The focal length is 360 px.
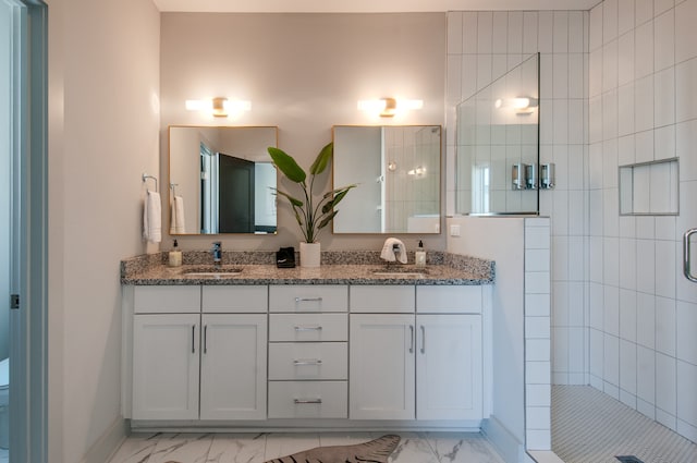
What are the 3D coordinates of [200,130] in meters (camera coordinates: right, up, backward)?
(-1.01, 0.69, -2.50)

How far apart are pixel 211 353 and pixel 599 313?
2.45 m

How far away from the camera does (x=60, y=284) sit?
4.80ft

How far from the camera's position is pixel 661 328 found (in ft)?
6.59

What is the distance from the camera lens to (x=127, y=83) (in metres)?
2.04

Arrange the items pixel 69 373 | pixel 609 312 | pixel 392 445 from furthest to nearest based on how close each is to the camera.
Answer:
pixel 609 312, pixel 392 445, pixel 69 373

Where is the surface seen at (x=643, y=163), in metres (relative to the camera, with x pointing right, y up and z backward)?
(1.72, 0.39, -2.13)

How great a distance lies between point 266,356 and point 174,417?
577 mm

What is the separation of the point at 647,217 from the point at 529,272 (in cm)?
101

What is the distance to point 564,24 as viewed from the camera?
2516 mm

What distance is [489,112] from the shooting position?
208 centimetres

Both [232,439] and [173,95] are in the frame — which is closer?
[232,439]

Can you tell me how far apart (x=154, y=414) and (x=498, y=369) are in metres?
1.83

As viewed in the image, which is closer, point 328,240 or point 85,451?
point 85,451

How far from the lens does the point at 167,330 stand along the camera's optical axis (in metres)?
1.93

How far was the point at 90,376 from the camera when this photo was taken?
166 centimetres

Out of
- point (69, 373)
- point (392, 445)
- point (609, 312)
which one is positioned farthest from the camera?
point (609, 312)

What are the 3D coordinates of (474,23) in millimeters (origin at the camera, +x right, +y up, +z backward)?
(871, 1441, -2525)

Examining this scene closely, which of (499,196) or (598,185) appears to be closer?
(499,196)

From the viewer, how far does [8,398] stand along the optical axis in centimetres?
151

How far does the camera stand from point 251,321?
76.2 inches

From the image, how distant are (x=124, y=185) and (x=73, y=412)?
1.12 m

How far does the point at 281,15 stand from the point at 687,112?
2.46 meters
